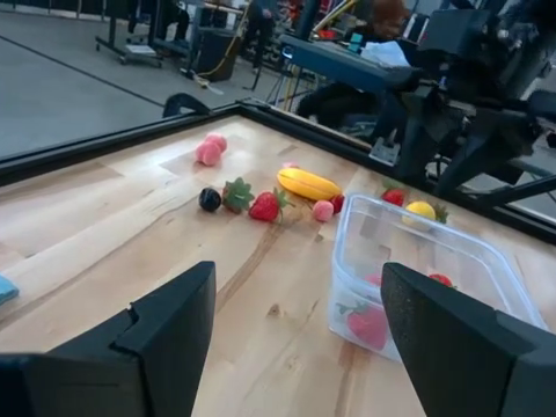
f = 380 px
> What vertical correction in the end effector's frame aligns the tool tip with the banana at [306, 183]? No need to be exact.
89 millimetres down
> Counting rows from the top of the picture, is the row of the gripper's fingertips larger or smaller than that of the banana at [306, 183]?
larger
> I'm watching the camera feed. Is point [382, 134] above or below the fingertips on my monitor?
above
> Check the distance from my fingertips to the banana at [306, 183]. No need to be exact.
438 millimetres
